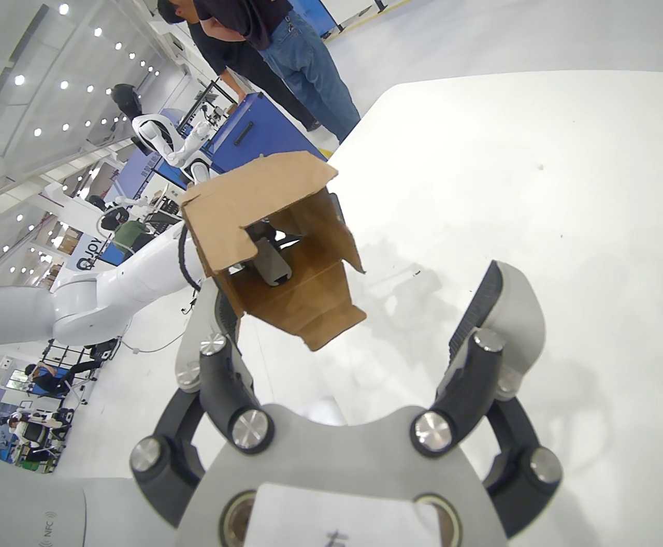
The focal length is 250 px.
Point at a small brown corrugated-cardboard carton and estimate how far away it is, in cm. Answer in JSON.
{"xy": [284, 188], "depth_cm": 13.5}
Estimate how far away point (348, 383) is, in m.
0.339
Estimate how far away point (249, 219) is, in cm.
12.2
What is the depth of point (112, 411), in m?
2.856
